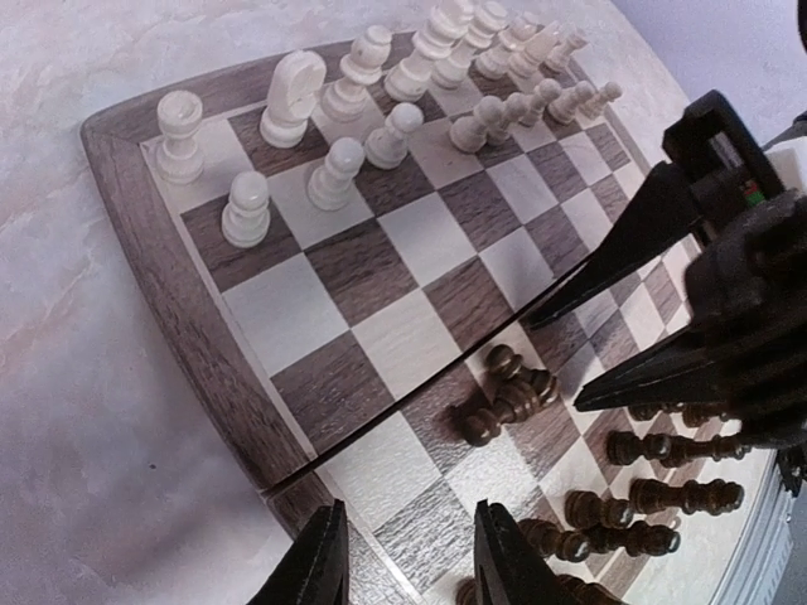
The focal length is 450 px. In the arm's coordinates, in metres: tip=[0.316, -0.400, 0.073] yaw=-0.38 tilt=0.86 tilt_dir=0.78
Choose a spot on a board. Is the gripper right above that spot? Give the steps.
Board: pixel (304, 334)
Going straight down, the gripper lands at: (358, 504)
Gap right in the picture ≈ -0.017 m
Gap up in the picture ≈ 0.053 m
Picture right, in the arm's axes = (cos(yaw), sin(yaw)) = (cos(-0.38), sin(-0.38)) = (0.929, -0.371)
Picture up, in the arm's axes = (-sin(yaw), cos(yaw)) = (0.371, 0.929)
Move = gap right × picture right + gap up × picture up = -0.017 × (0.929, -0.371) + 0.053 × (0.371, 0.929) = (0.004, 0.056) m
New position = tip + move = (0.316, -0.400) + (0.004, 0.056) = (0.320, -0.344) m
Distance to move = √(0.004² + 0.056²) = 0.056 m
Lined up (within 0.02 m)? 0.056 ≥ 0.02, so no
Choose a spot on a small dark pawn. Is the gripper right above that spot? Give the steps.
Small dark pawn: pixel (626, 448)
Going straight down, the gripper lands at: (358, 504)
Gap right in the picture ≈ 0.117 m
Gap up in the picture ≈ 0.010 m
Picture right, in the arm's axes = (cos(yaw), sin(yaw)) = (cos(-0.38), sin(-0.38)) = (0.929, -0.371)
Picture up, in the arm's axes = (-sin(yaw), cos(yaw)) = (0.371, 0.929)
Move = gap right × picture right + gap up × picture up = 0.117 × (0.929, -0.371) + 0.010 × (0.371, 0.929) = (0.112, -0.034) m
New position = tip + move = (0.316, -0.400) + (0.112, -0.034) = (0.428, -0.434) m
Distance to move = √(0.112² + (-0.034)²) = 0.117 m
Lined up (within 0.02 m)? 0.117 ≥ 0.02, so no
